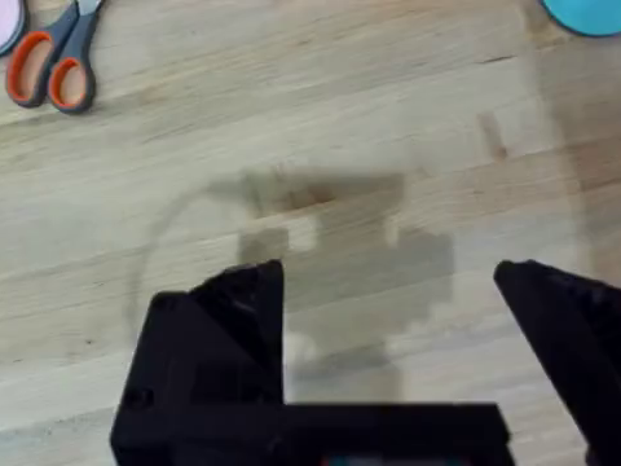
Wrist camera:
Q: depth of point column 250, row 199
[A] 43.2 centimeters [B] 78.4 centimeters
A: A
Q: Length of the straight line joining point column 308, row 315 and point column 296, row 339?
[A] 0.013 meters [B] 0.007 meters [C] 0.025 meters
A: C
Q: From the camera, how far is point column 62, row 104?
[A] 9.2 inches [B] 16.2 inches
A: B
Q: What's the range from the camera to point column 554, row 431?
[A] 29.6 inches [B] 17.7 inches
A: B
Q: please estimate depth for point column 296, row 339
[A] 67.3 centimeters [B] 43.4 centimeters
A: B
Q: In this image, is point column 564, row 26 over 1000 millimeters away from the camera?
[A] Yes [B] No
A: B
